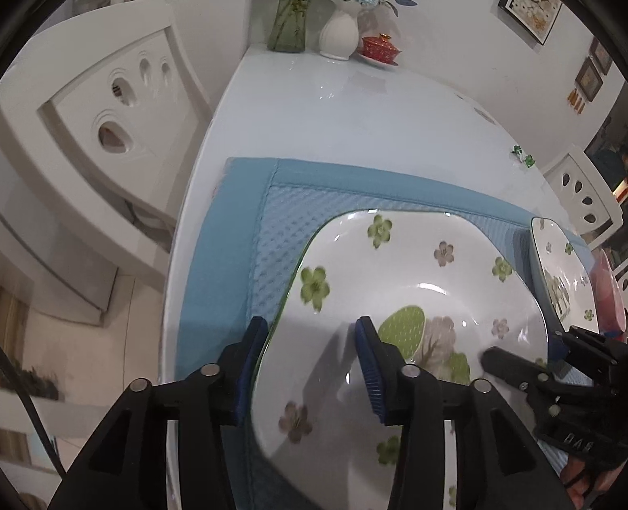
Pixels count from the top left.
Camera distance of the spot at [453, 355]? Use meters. Roughly 0.125 meters
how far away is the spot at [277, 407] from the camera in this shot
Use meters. Roughly 0.084 meters
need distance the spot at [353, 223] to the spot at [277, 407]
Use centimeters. Roughly 9.5 centimeters
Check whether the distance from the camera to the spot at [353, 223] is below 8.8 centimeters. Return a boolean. False
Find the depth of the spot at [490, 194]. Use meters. Roughly 0.257 meters
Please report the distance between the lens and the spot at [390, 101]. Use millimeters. Roughly 338 millimeters
